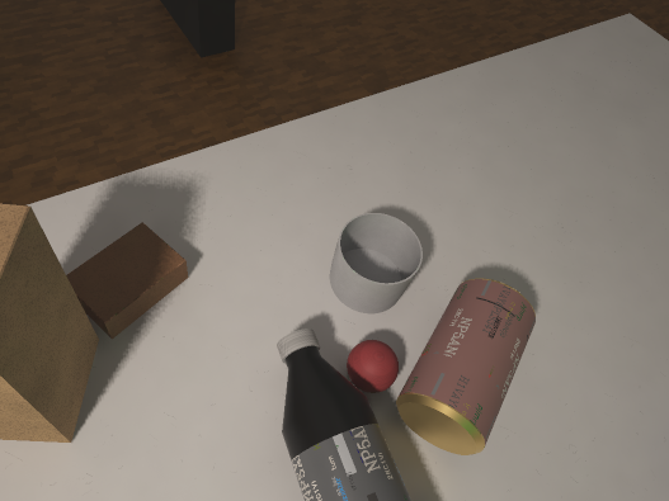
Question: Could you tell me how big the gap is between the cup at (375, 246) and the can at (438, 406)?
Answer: 35 millimeters

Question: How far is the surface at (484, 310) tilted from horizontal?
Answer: 20 deg

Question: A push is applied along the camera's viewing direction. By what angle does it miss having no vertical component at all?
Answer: 56 deg

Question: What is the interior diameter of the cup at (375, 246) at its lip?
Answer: 67 millimeters

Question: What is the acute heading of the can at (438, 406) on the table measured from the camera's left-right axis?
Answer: 59 deg

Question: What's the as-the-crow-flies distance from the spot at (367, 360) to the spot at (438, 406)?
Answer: 61 millimeters

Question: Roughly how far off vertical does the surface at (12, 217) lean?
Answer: 90 deg

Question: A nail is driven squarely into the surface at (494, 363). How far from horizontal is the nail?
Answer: 70 deg

